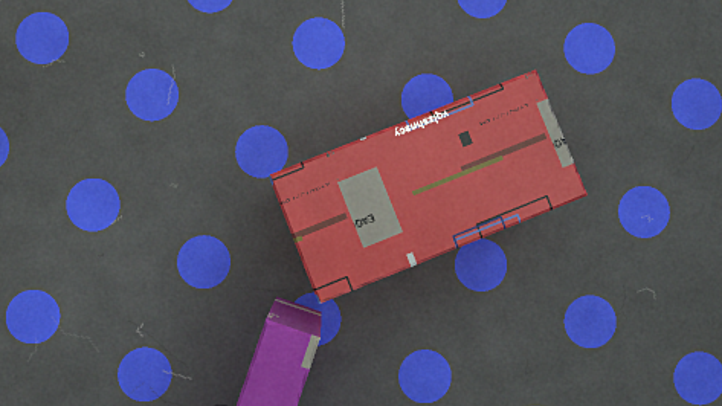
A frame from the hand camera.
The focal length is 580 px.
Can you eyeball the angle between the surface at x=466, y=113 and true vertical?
90°
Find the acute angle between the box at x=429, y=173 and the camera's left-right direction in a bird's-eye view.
22°
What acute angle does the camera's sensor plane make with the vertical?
86°
